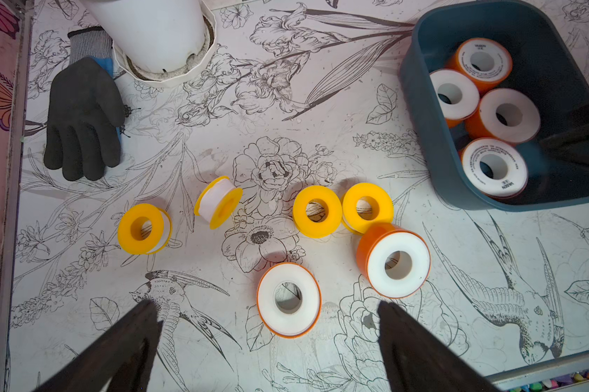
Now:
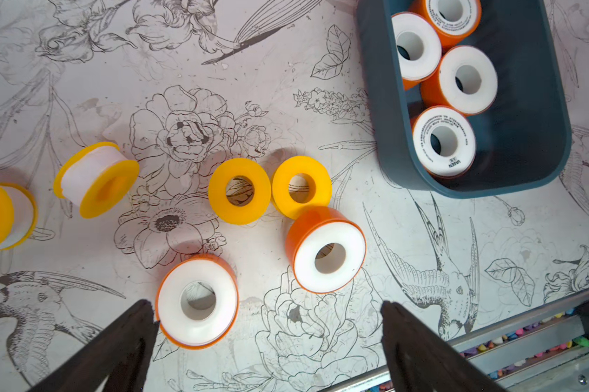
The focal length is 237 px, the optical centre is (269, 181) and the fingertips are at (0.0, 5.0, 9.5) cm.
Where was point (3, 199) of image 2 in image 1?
[158, 216]
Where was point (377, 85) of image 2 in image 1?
[424, 124]
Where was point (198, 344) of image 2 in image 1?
[289, 334]
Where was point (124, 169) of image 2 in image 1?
[236, 194]
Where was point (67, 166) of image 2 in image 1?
[204, 191]
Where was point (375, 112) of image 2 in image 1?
[424, 146]
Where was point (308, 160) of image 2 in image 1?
[370, 185]
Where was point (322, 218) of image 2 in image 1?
[387, 230]
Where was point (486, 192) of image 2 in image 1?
[545, 205]
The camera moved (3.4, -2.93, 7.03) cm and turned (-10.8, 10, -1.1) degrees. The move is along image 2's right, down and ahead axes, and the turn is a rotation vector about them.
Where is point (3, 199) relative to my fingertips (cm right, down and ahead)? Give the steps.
In image 1: (158, 216)
Lens distortion: small
Corrected for the turn = (158, 216) rotated by (10.8, -10, 1.1) degrees = (104, 170)
Shift in x = 104 - 3 = 101 px
Pixels from centre = 104 - 269 = -165 px
Depth = (focal length × move right - pixels from centre × move ahead) / shift = (237 × 3.4 - (-165) × 7.03) / 101 = (805.8 - (-1159.95)) / 101 = 1965.75 / 101 = 19.5 cm
Right of the camera = (x - centre x) × depth / focal length = (3 - 269) × 19.5 / 237 = -21.9 cm
Down from the camera = (y - centre y) × depth / focal length = (199 - 181) × 19.5 / 237 = 1.5 cm
Offset = (right, down, depth) - fingertips = (-21.9, 1.5, 19.5) - (0.0, 5.0, 9.5) = (-21.9, -3.5, 10.0) cm
Would closing now pinch that exact spot? no
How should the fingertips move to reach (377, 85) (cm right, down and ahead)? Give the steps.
In image 1: (424, 124)
Lens distortion: small
Corrected for the turn = (424, 124) rotated by (10.8, -10, 1.1) degrees = (379, 84)
Shift in x = 379 - 377 = 2 px, too small to triangulate
Depth by eye ≈ 24.0 cm
Right of the camera ≈ 11.0 cm
Down from the camera ≈ -9.2 cm
Offset = (right, down, depth) - fingertips = (11.0, -9.2, 24.0) - (0.0, 5.0, 9.5) = (11.0, -14.2, 14.5) cm
Would closing now pinch that exact spot? no
